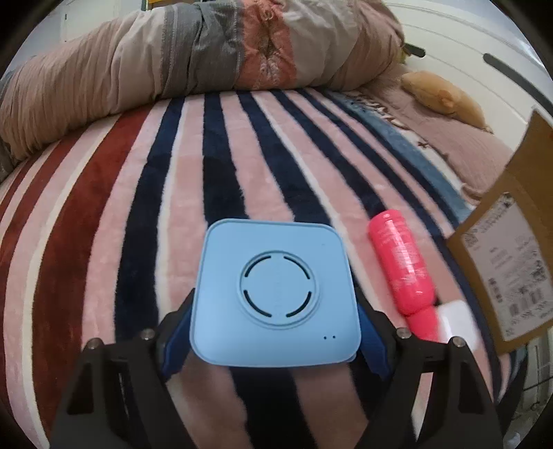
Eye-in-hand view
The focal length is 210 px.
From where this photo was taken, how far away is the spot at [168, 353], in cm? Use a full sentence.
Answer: Looking through the camera, the spot at [168, 353] is about 7 centimetres away.
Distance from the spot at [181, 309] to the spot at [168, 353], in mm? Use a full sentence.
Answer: Taking depth into account, the spot at [168, 353] and the spot at [181, 309] are 27 millimetres apart.
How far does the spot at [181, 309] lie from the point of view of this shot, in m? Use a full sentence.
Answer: The camera is separated from the spot at [181, 309] by 0.09 metres.
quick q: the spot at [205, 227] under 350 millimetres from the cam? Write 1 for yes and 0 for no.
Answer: 1
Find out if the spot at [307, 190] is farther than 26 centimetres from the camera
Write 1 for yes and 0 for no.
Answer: 0
